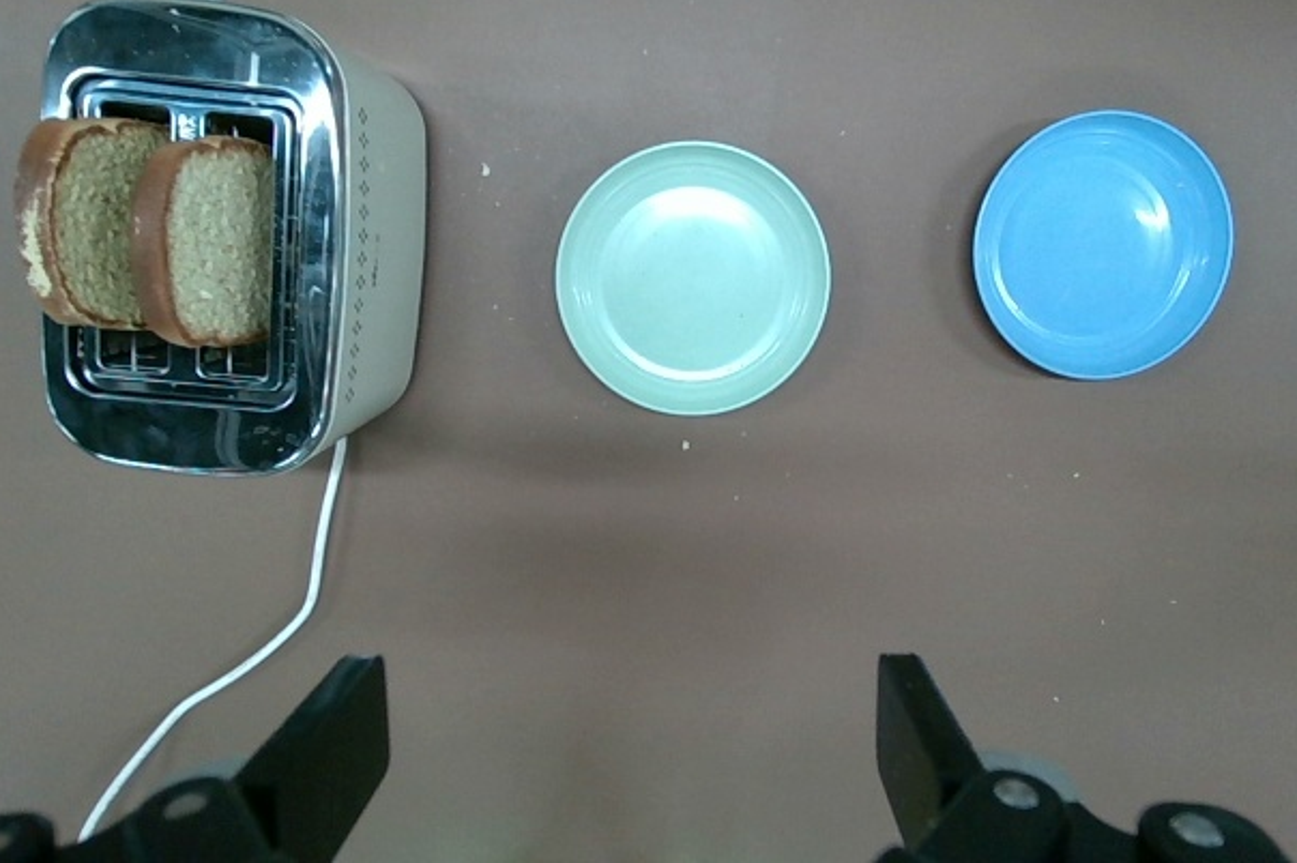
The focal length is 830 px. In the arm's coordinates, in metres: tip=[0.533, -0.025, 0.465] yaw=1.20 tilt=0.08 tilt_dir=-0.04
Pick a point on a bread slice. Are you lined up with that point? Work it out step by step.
Bread slice: pixel (82, 166)
Going straight down, the gripper lands at: (658, 337)
Offset right in the picture ≈ -0.271 m
Offset up in the picture ≈ 0.120 m
Picture right, in the arm's axes = (cos(yaw), sin(yaw)) = (cos(1.20), sin(1.20)) = (0.362, 0.932)
Picture up, in the arm's axes = (-sin(yaw), cos(yaw)) = (-0.932, 0.362)
Move = offset right × picture right + offset up × picture up = -0.271 × (0.362, 0.932) + 0.120 × (-0.932, 0.362) = (-0.210, -0.209) m
New position = tip + move = (0.533, -0.025) + (-0.210, -0.209) = (0.323, -0.234) m
Distance to move = √((-0.210)² + (-0.209)²) = 0.296 m
Lined up (within 0.02 m)? 0.296 ≥ 0.02, so no
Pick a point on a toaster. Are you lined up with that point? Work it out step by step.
Toaster: pixel (192, 63)
Going straight down, the gripper lands at: (658, 337)
Offset right in the picture ≈ -0.231 m
Offset up in the picture ≈ 0.173 m
Picture right, in the arm's axes = (cos(yaw), sin(yaw)) = (cos(1.20), sin(1.20)) = (0.362, 0.932)
Picture up, in the arm's axes = (-sin(yaw), cos(yaw)) = (-0.932, 0.362)
Move = offset right × picture right + offset up × picture up = -0.231 × (0.362, 0.932) + 0.173 × (-0.932, 0.362) = (-0.245, -0.153) m
New position = tip + move = (0.533, -0.025) + (-0.245, -0.153) = (0.288, -0.178) m
Distance to move = √((-0.245)² + (-0.153)²) = 0.289 m
Lined up (within 0.02 m)? 0.289 ≥ 0.02, so no
